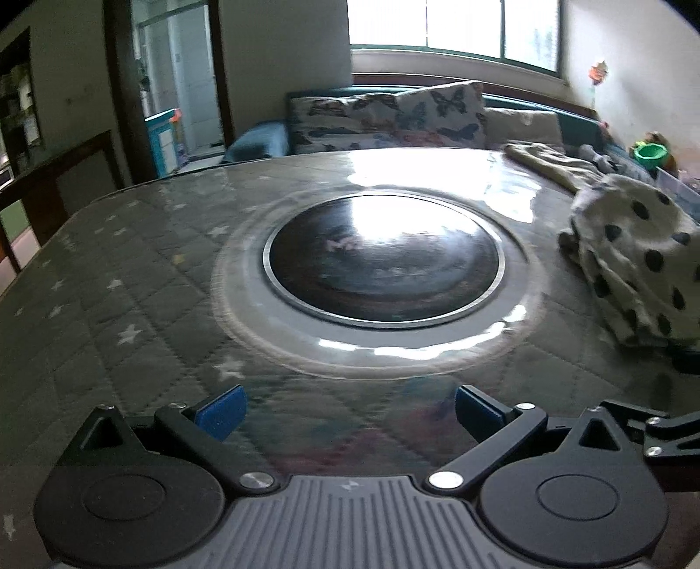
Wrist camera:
Is the spot at (334,62) in excess of 0.8m from the lens?
yes

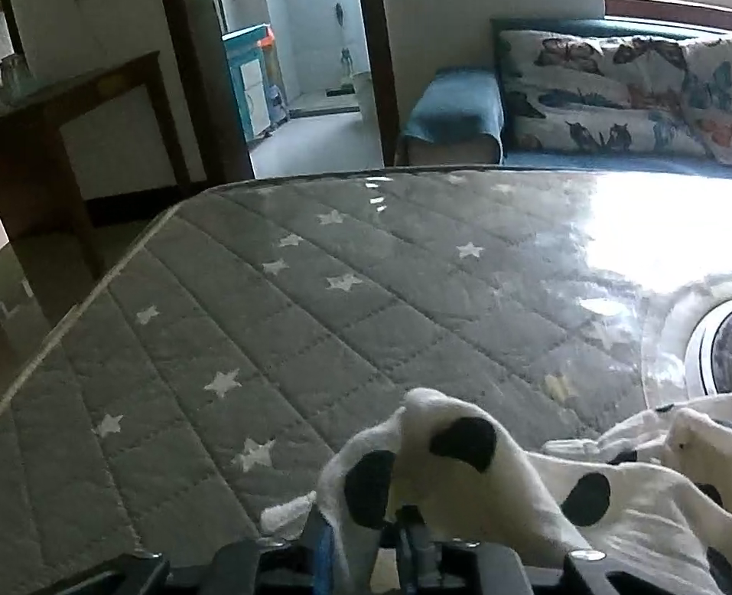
Is the spot at (131,293) in excess of 1m from the lens?
no

